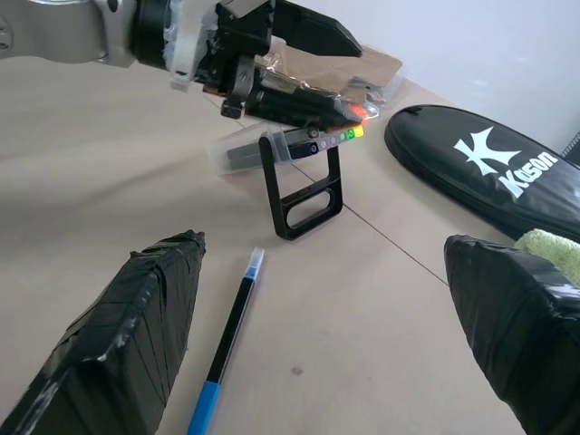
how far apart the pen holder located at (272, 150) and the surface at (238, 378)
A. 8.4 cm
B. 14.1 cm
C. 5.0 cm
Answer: B. 14.1 cm
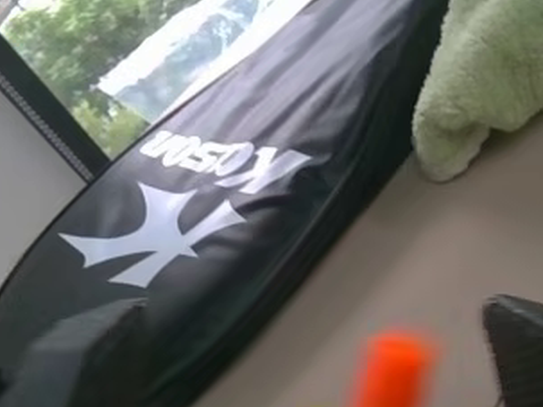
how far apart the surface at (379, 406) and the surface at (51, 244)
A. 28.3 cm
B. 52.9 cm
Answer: A. 28.3 cm
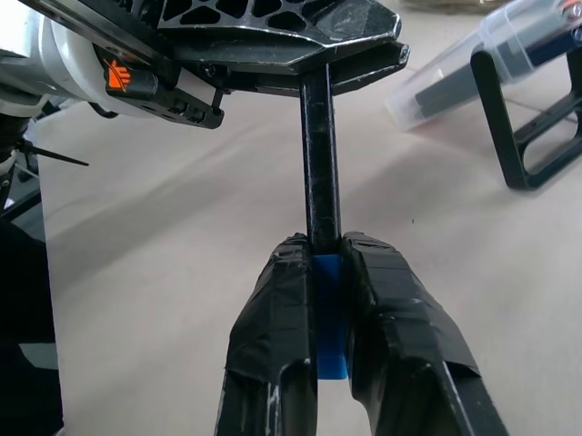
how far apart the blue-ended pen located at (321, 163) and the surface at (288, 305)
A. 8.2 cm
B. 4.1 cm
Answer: B. 4.1 cm
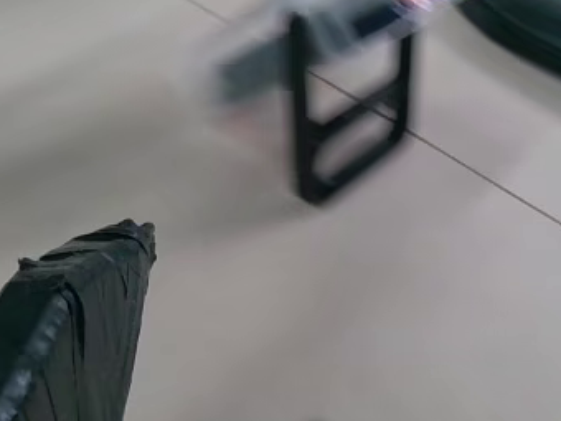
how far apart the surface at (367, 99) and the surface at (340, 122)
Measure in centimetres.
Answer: 2.1 cm
